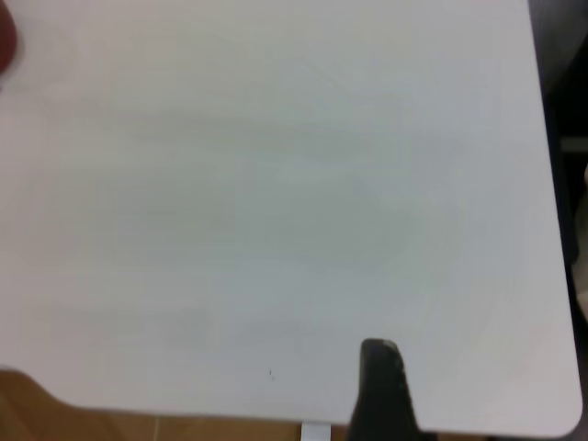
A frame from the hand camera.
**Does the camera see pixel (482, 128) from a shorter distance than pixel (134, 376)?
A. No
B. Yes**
A. No

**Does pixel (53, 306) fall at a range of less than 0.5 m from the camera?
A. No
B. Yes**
B. Yes

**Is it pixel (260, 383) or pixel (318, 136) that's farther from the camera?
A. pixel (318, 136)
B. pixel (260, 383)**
A. pixel (318, 136)

